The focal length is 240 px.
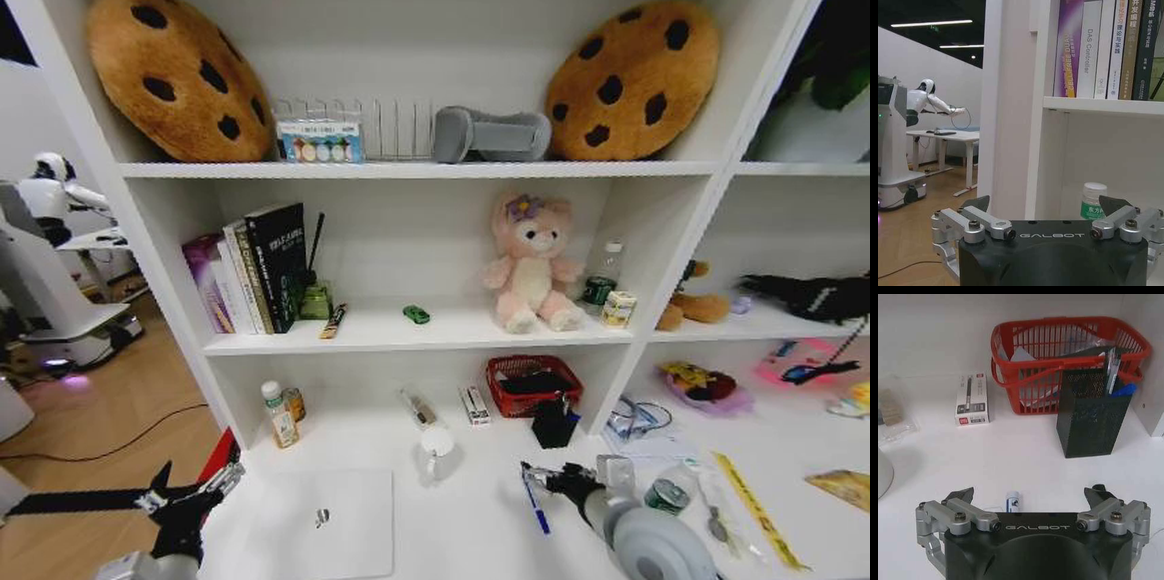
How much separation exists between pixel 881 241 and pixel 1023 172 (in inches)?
69.04

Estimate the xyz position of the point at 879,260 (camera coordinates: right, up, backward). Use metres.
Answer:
(-0.978, -0.808, -1.638)

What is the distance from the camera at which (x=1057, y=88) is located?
426mm

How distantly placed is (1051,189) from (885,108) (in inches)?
90.39

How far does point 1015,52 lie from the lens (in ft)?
2.125

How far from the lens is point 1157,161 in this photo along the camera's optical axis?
53.0 cm

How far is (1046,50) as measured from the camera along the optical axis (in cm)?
36.8

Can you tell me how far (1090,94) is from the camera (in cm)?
40.2

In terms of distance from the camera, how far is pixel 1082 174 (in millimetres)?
596

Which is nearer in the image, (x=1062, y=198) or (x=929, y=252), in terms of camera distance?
(x=1062, y=198)

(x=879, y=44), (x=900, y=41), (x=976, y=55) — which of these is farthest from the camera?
(x=976, y=55)

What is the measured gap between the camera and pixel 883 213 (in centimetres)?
232.7

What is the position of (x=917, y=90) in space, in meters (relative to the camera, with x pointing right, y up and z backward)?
(-1.178, 0.602, -2.724)

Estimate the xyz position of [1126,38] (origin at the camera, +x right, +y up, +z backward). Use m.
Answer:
(0.171, 0.170, -0.371)

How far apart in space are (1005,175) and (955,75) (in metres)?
4.614

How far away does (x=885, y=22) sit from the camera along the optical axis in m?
5.816

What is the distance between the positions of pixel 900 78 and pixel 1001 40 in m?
3.702

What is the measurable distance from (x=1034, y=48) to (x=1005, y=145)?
28.0cm

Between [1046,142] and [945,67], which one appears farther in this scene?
[945,67]

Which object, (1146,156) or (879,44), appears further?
(879,44)

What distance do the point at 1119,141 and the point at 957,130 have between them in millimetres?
3406

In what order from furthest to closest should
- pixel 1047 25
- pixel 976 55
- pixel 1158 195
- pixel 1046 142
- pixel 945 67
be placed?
pixel 976 55
pixel 945 67
pixel 1158 195
pixel 1046 142
pixel 1047 25

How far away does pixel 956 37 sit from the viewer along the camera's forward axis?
243.00 inches
